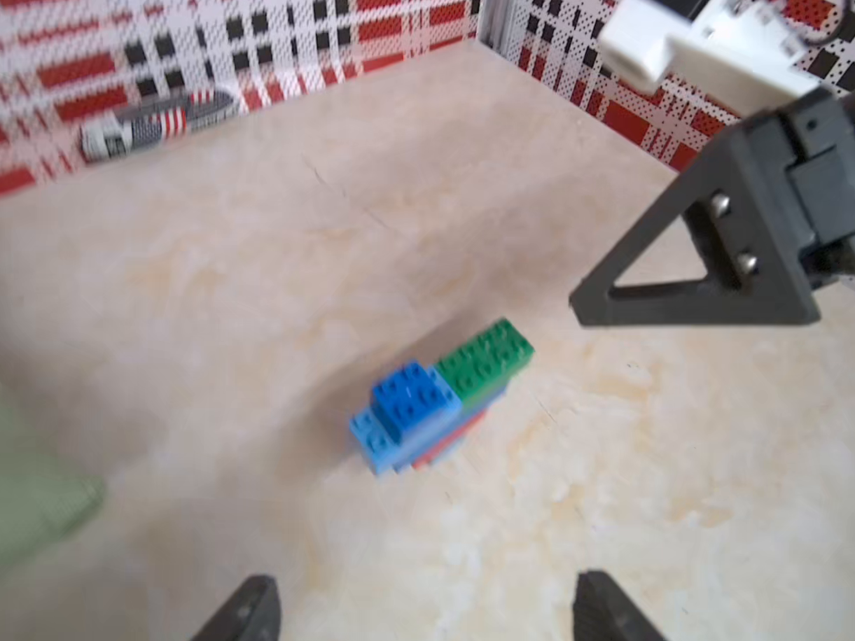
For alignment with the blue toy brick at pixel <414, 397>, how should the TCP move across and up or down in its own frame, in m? 0.005 meters left, then 0.063 meters down.
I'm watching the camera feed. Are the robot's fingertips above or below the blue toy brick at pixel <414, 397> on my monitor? Below.
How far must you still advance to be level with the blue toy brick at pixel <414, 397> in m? 0.157 meters.
